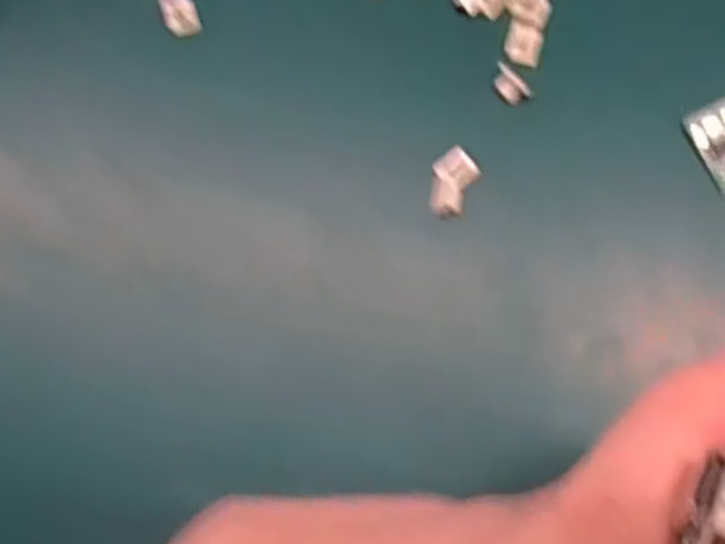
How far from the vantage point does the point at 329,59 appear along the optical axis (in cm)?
22.1

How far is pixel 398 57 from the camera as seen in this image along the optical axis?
0.218m

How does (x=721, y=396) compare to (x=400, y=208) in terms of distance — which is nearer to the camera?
(x=721, y=396)

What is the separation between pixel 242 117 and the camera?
21.8cm

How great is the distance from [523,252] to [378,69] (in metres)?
0.055

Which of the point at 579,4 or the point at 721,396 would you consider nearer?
the point at 721,396

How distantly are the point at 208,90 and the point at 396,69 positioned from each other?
44 mm

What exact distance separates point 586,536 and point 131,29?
0.167 metres

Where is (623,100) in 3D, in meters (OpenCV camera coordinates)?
(0.059, -0.039, 0.209)

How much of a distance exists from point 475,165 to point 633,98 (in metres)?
0.039

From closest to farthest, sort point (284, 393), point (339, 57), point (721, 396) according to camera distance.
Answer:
point (721, 396) < point (284, 393) < point (339, 57)

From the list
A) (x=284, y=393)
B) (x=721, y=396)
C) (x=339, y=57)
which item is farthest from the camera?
(x=339, y=57)

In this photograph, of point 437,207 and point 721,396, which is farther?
point 437,207

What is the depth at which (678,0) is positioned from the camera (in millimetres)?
215

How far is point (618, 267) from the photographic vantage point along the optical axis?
200 millimetres

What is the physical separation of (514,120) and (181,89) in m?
0.077

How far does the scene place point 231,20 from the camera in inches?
8.91

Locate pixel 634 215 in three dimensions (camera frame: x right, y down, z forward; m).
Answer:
(0.060, -0.012, 0.203)

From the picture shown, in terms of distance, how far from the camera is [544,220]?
0.203 meters

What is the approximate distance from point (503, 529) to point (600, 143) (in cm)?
11.5

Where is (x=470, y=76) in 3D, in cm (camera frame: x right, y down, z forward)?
(2.5, -4.4, 21.4)

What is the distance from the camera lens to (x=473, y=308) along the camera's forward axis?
0.198 m

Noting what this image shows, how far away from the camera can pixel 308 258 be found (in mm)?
206
